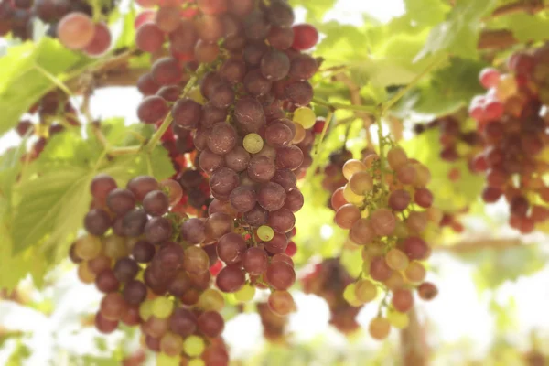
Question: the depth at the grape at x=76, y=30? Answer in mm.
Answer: 457 millimetres.

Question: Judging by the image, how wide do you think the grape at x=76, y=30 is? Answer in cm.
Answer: 2.1 centimetres.

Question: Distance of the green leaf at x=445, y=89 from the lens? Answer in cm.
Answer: 71.1 centimetres.

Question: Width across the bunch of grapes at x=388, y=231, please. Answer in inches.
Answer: 2.5 inches.

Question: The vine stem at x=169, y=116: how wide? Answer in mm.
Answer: 4 millimetres.

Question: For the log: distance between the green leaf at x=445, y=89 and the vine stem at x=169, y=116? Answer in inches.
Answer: 12.3 inches.

